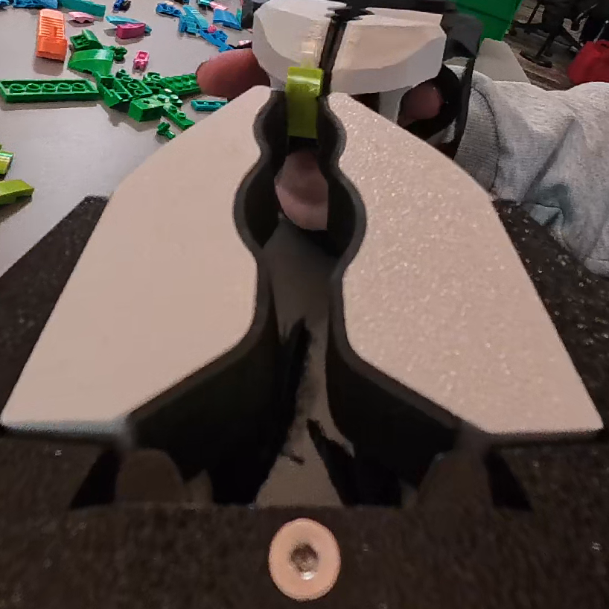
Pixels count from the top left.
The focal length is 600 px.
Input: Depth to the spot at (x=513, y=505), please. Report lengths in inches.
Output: 2.6 inches
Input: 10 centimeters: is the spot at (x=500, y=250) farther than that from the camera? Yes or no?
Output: No
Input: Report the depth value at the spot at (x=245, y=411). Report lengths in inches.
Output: 3.0 inches
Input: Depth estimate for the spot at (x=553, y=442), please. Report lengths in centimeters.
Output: 6.9 centimeters
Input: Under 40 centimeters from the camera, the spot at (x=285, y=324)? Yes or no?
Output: Yes
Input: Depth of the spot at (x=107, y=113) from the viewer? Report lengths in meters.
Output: 0.300 meters
